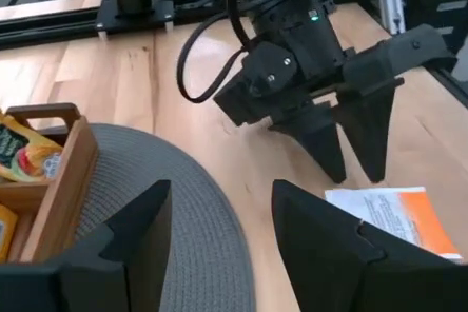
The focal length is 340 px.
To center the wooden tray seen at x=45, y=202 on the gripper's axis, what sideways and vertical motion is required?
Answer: 0.120 m left / 0.077 m down
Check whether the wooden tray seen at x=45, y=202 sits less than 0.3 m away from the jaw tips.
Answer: yes
